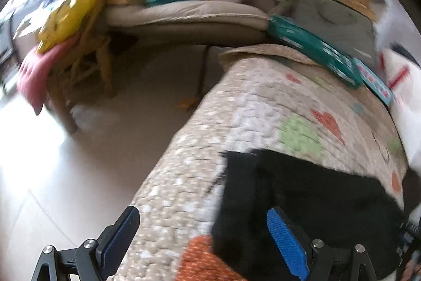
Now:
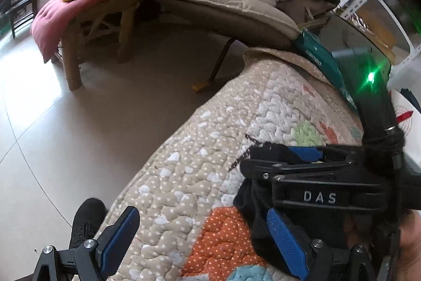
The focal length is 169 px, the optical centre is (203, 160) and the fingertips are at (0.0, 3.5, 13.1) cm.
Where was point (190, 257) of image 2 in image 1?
out of view
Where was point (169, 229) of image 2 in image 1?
[152, 262]
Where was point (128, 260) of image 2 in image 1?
out of view
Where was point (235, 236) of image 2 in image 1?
[216, 264]
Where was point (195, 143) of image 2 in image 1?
[171, 173]
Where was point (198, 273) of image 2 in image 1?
out of view
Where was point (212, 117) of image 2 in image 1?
[187, 140]
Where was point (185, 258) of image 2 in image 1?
out of view
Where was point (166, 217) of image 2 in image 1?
[148, 252]
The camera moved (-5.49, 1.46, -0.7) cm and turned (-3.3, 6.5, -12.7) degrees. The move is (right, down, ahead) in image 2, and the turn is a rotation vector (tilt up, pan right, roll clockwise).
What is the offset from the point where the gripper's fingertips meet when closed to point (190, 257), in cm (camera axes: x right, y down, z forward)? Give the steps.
In image 1: out of view, so can't triangulate
Depth ≈ 13.3 cm
Right of the camera ≈ -1.2 cm
Down from the camera ≈ 8.7 cm
From the fingertips = (right, down, depth) - fingertips = (-1.2, 8.7, 13.3) - (0.0, 3.5, 13.1) = (-1.2, 5.2, 0.2) cm
Between the fingers? no
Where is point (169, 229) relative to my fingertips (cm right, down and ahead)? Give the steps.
In image 1: (152, 262)
Lens distortion: too large to triangulate
Depth ≈ 14.5 cm
Right of the camera ≈ -3.2 cm
Down from the camera ≈ 6.4 cm
From the fingertips = (right, down, depth) - fingertips = (-3.2, 6.4, 14.5) - (0.0, 3.5, 13.1) = (-3.2, 2.9, 1.4) cm
Between the fingers? no
